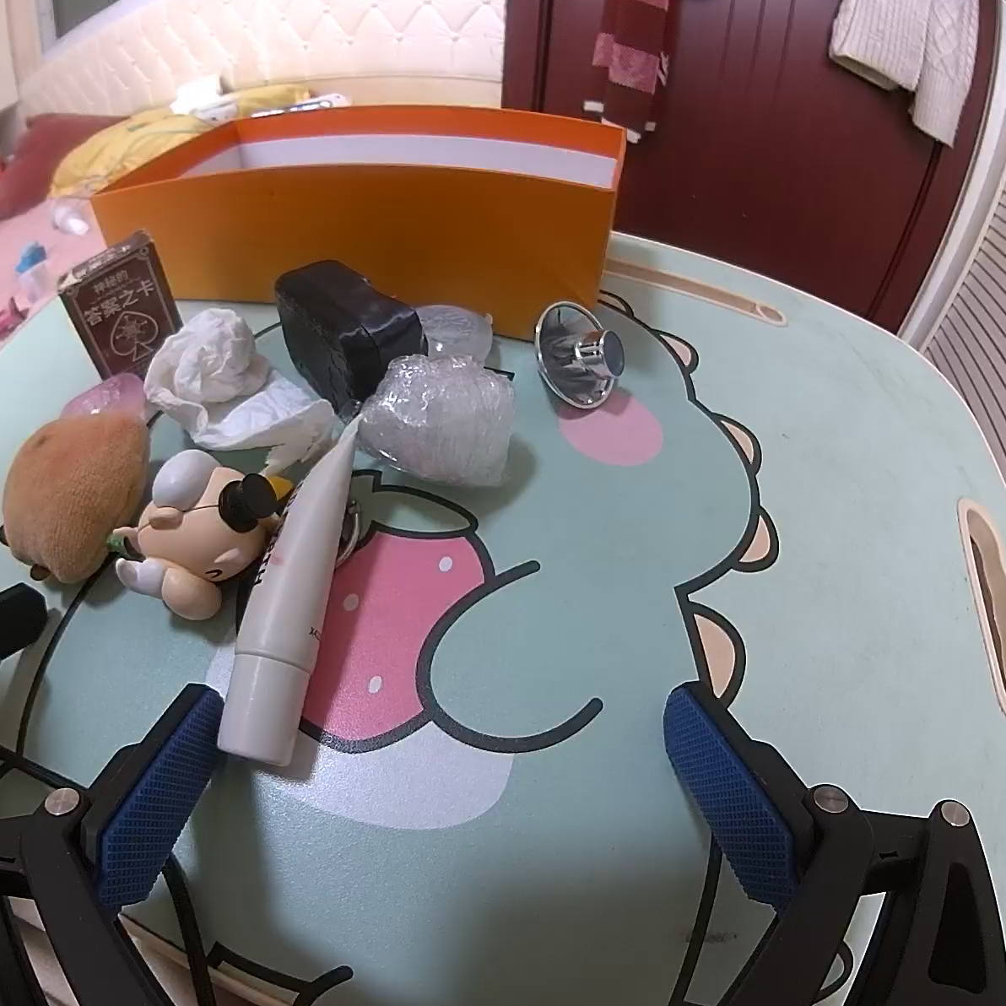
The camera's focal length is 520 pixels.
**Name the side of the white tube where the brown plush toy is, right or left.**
Left

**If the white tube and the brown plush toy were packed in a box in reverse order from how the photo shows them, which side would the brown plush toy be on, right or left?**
Right

